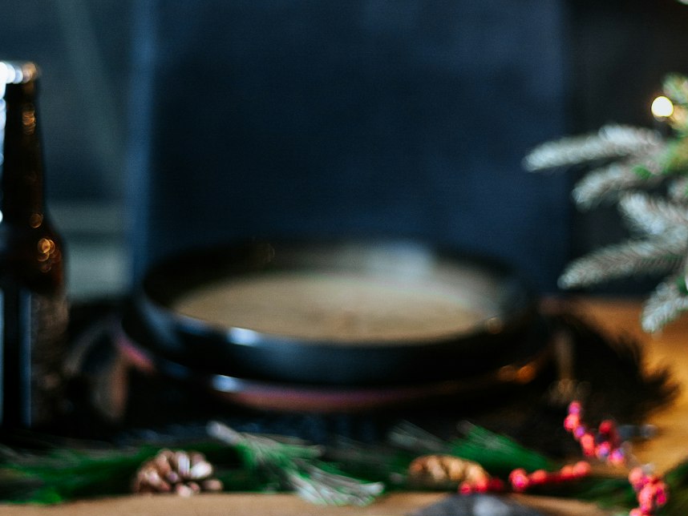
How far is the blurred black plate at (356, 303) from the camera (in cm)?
192.9
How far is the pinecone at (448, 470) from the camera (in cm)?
173.1
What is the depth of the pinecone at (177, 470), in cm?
171.1
